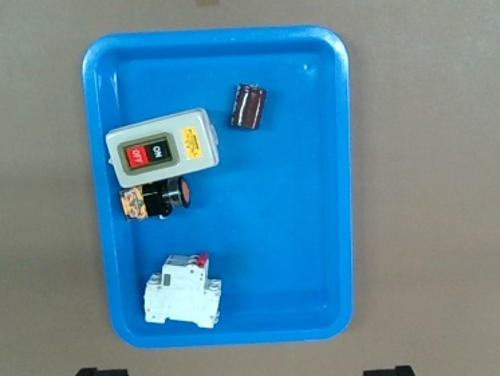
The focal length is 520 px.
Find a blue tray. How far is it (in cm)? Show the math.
Location: (270, 212)
Opposite edges: (214, 31), (227, 342)
Size in the image = sqrt((227 - 214)^2 + (342 - 31)^2) = 311 px
Physical size: about 32.7 cm
Depth = focal length * physical size / size in the image = 520 * 32.7 / 311 = 54.7 cm
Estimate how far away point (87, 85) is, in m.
0.513
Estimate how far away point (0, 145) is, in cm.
55.0
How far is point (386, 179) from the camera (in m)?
0.568
